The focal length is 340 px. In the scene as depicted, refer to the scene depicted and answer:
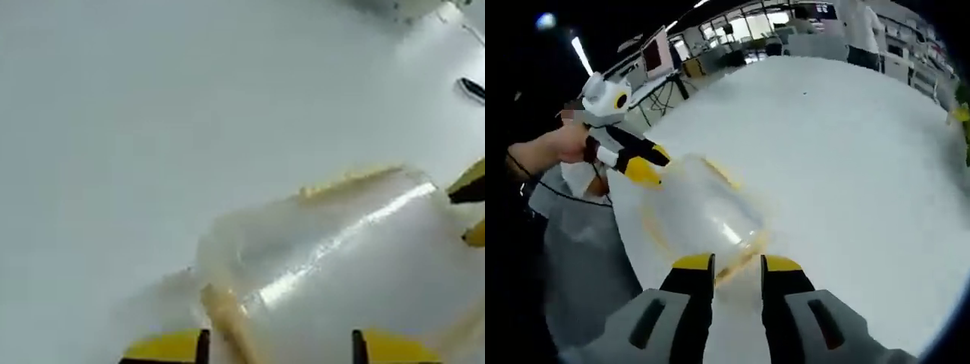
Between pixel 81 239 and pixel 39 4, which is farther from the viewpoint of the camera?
pixel 39 4

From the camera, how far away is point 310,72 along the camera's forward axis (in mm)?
367

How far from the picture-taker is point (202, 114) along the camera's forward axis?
0.894ft

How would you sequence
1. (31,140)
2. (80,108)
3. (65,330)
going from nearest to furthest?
(65,330) → (31,140) → (80,108)

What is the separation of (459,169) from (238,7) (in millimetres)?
355

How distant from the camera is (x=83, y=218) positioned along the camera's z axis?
7.64 inches

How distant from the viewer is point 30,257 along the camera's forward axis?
0.17 m

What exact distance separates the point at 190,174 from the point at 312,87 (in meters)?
0.18

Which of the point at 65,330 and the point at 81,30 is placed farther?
the point at 81,30

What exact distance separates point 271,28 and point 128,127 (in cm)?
24.3

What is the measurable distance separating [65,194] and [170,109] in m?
0.11

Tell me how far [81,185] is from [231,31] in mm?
244

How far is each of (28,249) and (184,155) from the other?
0.13m

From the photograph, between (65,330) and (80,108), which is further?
(80,108)

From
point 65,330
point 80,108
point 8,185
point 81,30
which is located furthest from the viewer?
point 81,30

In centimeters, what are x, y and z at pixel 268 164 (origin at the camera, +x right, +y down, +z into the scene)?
(2.0, -1.3, 26.9)

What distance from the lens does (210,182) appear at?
24.1cm

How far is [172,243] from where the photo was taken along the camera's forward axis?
207 mm

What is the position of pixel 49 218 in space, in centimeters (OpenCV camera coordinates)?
(-11.8, 2.3, 18.5)

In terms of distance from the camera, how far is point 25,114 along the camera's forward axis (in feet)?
0.70

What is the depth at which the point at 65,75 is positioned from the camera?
244 mm

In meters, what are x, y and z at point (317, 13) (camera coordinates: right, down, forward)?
(0.109, -0.257, 0.473)

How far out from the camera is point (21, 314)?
0.15 m
